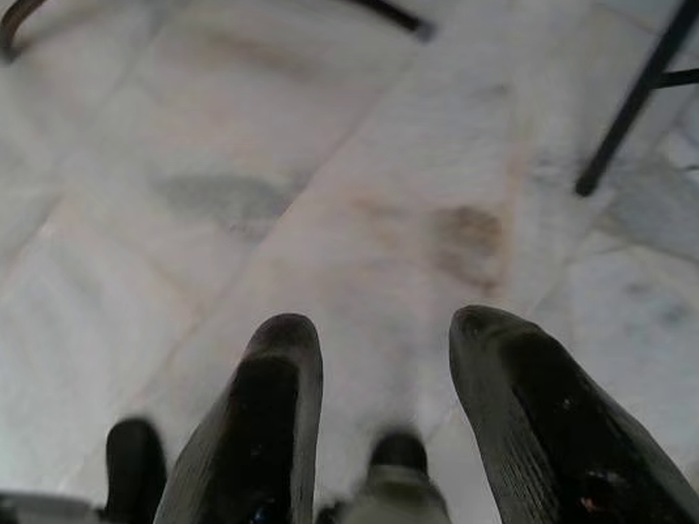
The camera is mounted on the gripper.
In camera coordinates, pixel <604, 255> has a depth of 65 cm.
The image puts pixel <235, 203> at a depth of 71 cm.
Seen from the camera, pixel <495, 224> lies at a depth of 67 cm.
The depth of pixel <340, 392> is 65 cm.
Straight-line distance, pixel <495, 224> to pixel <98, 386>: 55 cm.
